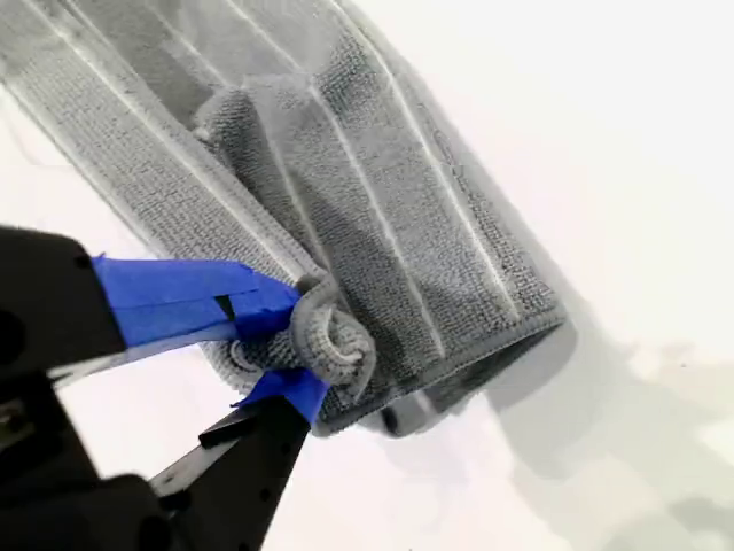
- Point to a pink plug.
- No pink plug in this image
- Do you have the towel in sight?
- Yes
